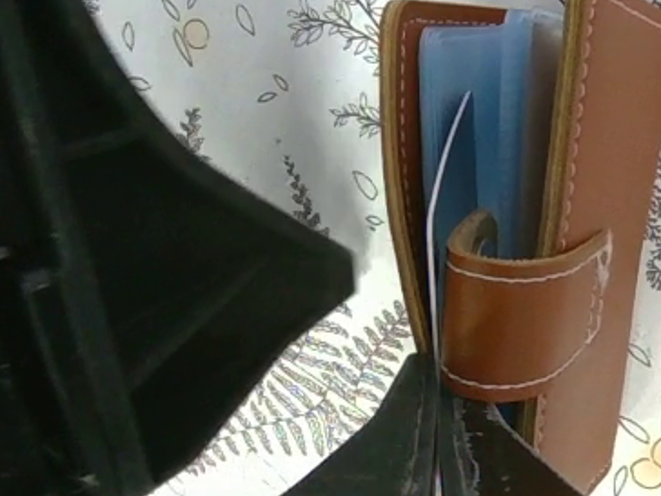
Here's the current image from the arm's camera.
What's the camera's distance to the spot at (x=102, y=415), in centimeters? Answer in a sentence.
In this image, the depth of the spot at (x=102, y=415) is roughly 12.8 centimeters.

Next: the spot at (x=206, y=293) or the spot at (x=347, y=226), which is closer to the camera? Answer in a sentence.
In this photo, of the spot at (x=206, y=293) and the spot at (x=347, y=226), the one closer to the camera is the spot at (x=206, y=293).

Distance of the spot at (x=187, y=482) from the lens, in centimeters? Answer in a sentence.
The distance from the camera to the spot at (x=187, y=482) is 23.8 centimeters.

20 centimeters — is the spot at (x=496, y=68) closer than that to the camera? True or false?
True

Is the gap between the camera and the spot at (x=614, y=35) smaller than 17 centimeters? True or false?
True

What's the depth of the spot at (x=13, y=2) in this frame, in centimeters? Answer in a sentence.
From the lens, the spot at (x=13, y=2) is about 10.6 centimeters away.

